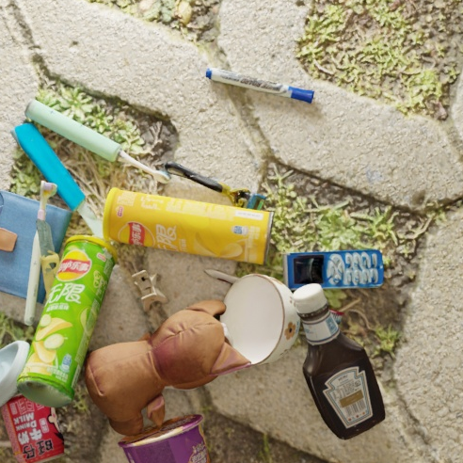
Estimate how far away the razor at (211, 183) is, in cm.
113.5
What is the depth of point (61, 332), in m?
1.038
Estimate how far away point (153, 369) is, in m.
1.006
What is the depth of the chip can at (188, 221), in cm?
110.9
